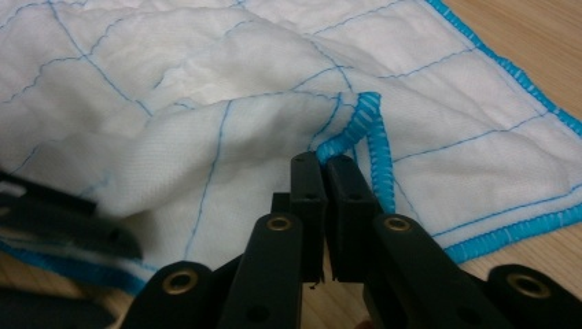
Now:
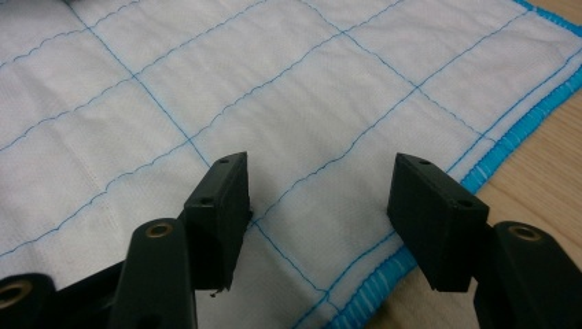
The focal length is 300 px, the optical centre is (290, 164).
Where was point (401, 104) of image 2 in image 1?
hidden
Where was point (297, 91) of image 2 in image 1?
hidden
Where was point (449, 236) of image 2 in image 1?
on the gripper
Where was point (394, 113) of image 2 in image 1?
hidden
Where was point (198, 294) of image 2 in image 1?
on the gripper
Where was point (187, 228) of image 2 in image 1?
on the gripper
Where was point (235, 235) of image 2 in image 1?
on the gripper
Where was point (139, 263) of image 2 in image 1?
on the gripper
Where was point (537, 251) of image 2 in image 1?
on the gripper
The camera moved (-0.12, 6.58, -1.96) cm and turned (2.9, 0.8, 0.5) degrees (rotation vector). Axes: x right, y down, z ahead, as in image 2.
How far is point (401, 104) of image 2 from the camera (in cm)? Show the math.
Same point in image 1: hidden, so can't triangulate
Estimated depth ≈ 13.1 cm
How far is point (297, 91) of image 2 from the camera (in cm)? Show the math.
Same point in image 1: hidden, so can't triangulate
Estimated depth ≈ 13.5 cm
